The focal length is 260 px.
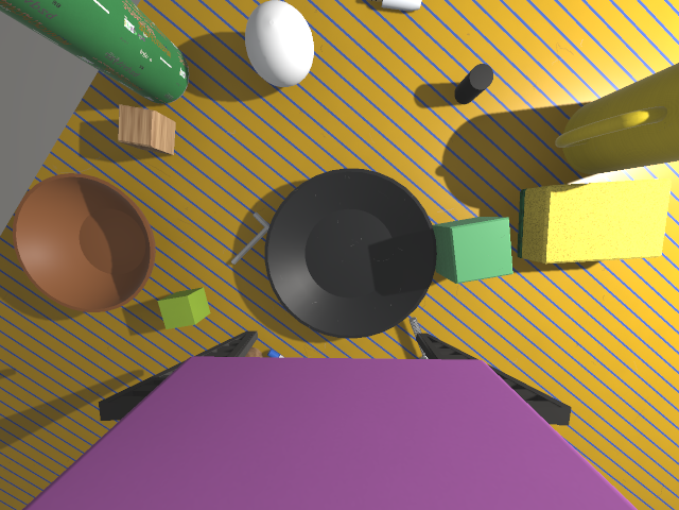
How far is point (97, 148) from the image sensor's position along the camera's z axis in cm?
24.6

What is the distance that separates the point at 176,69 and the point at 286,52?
10.2 cm

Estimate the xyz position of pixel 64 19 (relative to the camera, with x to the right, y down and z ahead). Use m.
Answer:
(-0.150, -0.128, 0.139)

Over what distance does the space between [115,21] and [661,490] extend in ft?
2.25

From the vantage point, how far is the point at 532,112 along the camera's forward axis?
24.0cm

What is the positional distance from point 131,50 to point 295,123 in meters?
0.12

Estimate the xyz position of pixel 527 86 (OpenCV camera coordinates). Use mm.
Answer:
(174, -156, 237)

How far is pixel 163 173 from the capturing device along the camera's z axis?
0.25 meters

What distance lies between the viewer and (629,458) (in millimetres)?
297

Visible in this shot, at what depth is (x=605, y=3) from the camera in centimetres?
22.6

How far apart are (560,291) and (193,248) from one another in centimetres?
38.2

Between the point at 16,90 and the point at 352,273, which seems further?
the point at 16,90

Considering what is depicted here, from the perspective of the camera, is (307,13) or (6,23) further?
(6,23)

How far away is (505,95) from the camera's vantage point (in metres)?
0.24

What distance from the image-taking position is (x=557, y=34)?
9.06 inches

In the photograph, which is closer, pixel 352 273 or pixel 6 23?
pixel 352 273

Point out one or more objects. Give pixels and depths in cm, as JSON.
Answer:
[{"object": "cap", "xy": [473, 84], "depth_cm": 21.0}, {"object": "ball", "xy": [279, 44], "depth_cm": 18.6}, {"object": "plate", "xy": [350, 253], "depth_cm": 25.7}, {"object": "hex key", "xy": [254, 240], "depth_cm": 25.5}, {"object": "bowl", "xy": [83, 242], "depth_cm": 25.6}, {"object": "block", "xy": [473, 249], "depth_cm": 21.1}]

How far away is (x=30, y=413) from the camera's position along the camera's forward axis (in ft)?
0.95
